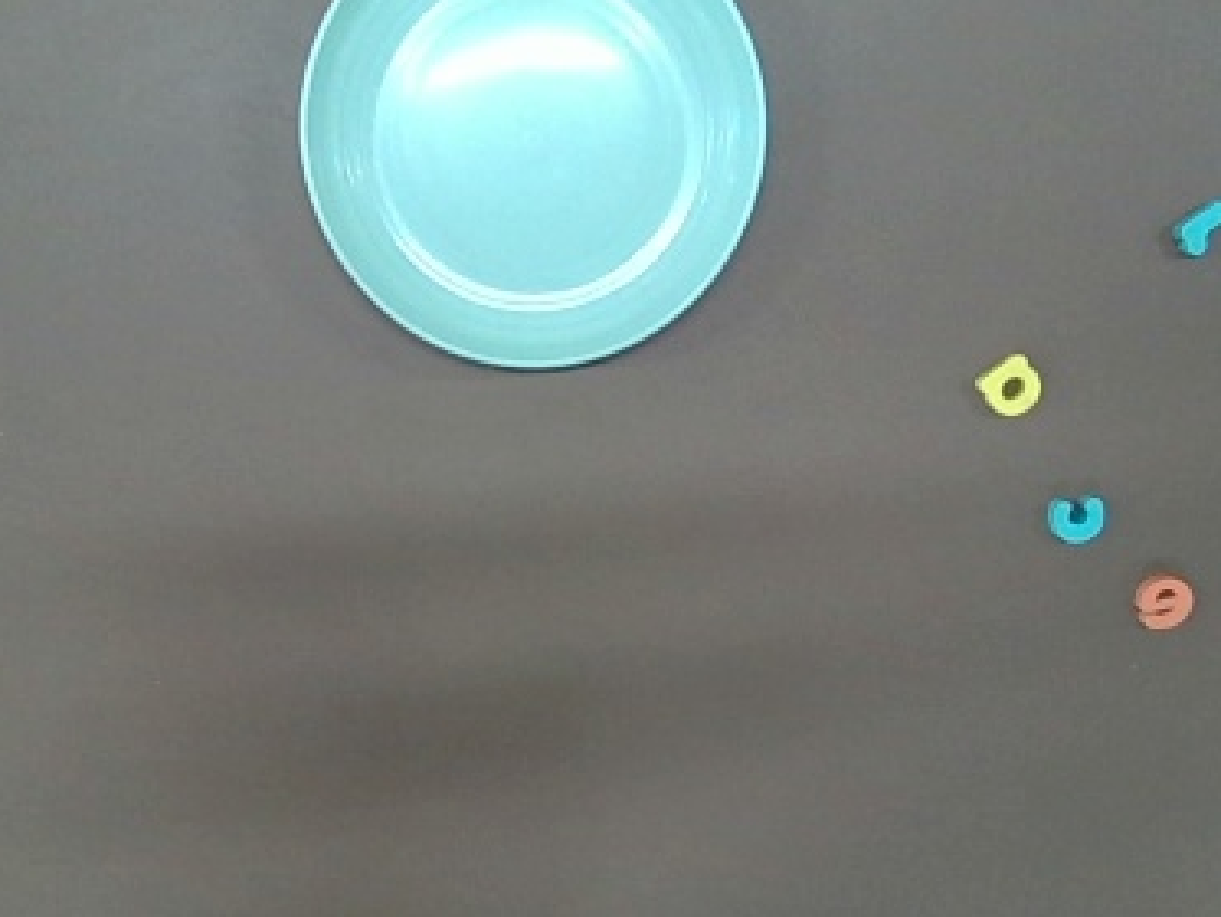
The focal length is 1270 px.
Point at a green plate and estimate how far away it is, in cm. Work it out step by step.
Position in the image: (535, 126)
Edge pixels: (302, 126), (764, 126)
Span in pixels = 764 - 302 = 462 px
Actual span ≈ 19.6 cm
Depth = focal length · actual span / span in pixels = 1270 · 19.6 / 462 = 53.9 cm
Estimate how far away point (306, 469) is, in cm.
59.4
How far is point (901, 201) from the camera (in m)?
0.571
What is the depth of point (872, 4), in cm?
55.1
